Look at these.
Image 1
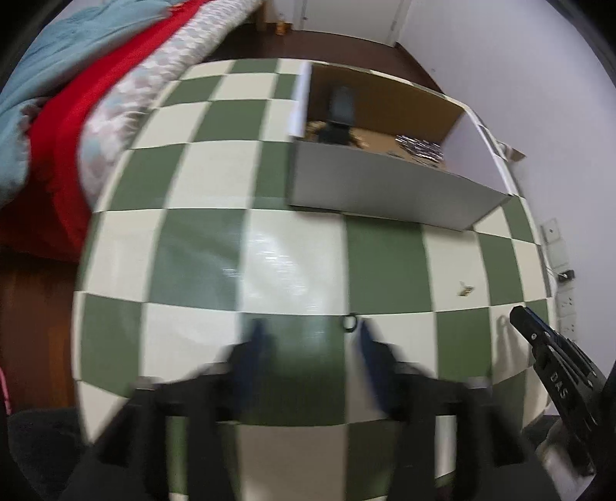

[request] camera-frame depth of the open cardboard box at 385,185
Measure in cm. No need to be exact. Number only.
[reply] 15
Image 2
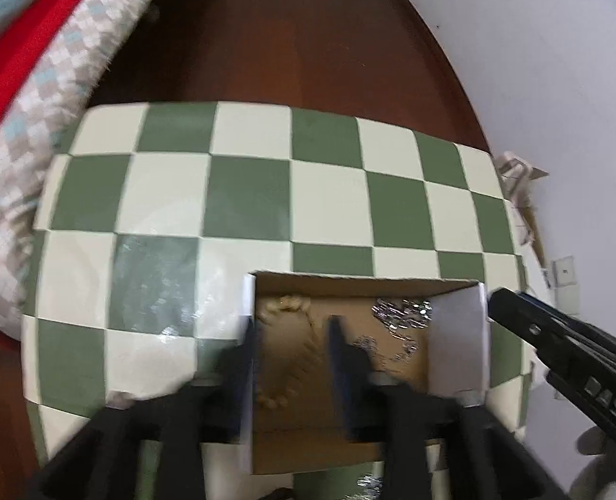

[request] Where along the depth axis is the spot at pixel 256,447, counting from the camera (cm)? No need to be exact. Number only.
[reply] 16
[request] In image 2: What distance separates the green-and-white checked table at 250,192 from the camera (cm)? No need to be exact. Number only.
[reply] 24
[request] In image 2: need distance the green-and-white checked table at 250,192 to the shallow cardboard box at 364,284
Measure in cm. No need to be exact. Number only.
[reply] 12
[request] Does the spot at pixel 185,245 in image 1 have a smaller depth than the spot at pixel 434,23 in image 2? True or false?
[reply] True
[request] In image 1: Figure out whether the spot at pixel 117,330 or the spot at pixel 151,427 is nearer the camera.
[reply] spot at pixel 151,427
